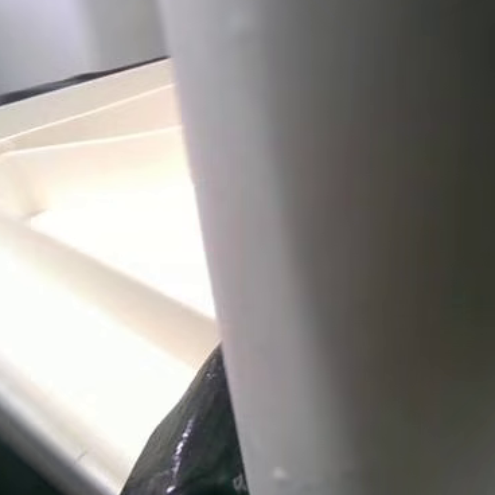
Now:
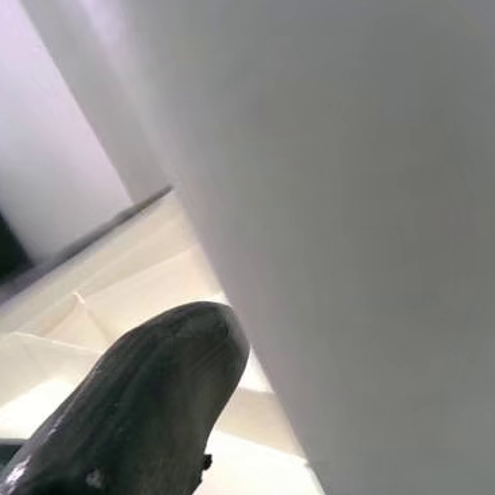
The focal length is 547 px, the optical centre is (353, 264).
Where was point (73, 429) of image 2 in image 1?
on the gripper
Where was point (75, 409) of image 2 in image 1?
on the gripper
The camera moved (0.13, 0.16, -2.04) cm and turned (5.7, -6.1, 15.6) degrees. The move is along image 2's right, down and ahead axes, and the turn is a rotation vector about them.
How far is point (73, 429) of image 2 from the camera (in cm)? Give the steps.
Same point in image 1: it moves with the camera, so can't triangulate
Estimated depth ≈ 6.3 cm
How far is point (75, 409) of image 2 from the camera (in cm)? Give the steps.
Same point in image 1: it moves with the camera, so can't triangulate
Estimated depth ≈ 6.6 cm
